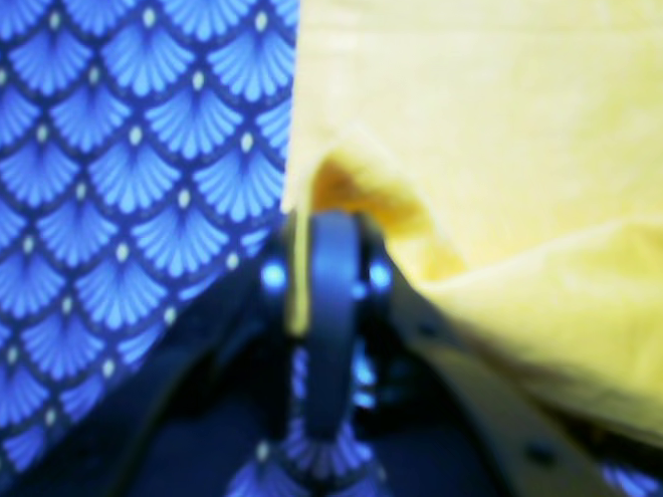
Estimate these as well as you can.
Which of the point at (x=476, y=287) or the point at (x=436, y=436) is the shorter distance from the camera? The closer one is the point at (x=436, y=436).
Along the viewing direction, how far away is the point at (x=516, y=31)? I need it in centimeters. That's 16.6 cm.
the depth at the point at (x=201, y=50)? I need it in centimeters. 18.5 cm, roughly.
